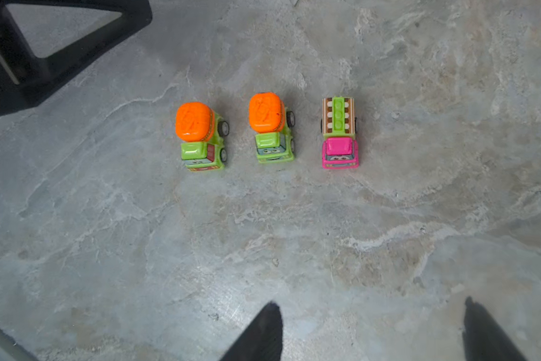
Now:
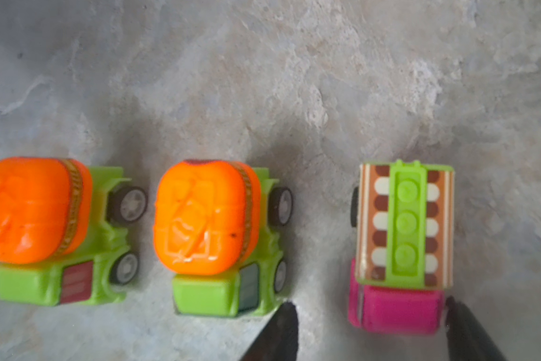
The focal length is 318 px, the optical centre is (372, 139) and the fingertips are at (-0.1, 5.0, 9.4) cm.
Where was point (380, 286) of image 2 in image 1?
[331, 136]
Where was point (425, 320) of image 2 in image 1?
[347, 147]
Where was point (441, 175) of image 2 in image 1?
[349, 99]
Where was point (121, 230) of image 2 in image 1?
[221, 138]
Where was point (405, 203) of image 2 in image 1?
[337, 108]
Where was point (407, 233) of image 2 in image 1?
[338, 118]
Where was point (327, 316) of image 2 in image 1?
[312, 163]
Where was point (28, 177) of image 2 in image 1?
[197, 106]
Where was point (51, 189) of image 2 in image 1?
[205, 111]
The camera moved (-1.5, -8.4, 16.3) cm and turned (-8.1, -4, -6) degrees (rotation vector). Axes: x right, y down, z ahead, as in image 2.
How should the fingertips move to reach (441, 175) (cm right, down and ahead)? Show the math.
Same point in image 1: (349, 99)
Lens distortion: small, but non-square pixels can throw off triangulation
Depth by eye ≈ 8.5 cm
Right of the camera = (x - centre x) × depth / focal length = (441 - 372) × 8.5 / 318 = 1.8 cm
Down from the camera = (y - centre y) × depth / focal length = (175 - 139) × 8.5 / 318 = 1.0 cm
Offset = (right, down, depth) - fingertips = (1.8, 1.0, 8.5) - (-0.1, 5.0, 9.4) = (1.9, -4.0, -0.9) cm
Between the fingers? no
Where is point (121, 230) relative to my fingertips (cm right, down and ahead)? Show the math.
Same point in image 1: (221, 138)
Lens distortion: small
With the camera's turn undone = (221, 138) rotated by (8.1, 4, 6) degrees = (249, 79)
Shift in y = 79 - 230 = -151 px
Pixels from centre = 79 - 139 = -60 px
Depth = (focal length × move down - pixels from centre × move ahead) / shift = (318 × (-8.4) - (-60) × 16.3) / (-151) = (-2671.2 - (-978)) / (-151) = -1693.2 / (-151) = 11.2 cm
Right of the camera ≈ -8.8 cm
Down from the camera ≈ 3.0 cm
Offset = (right, down, depth) - fingertips = (-8.8, 3.0, 11.2) - (-0.1, 5.0, 9.4) = (-8.7, -2.0, 1.8) cm
Between the fingers? no
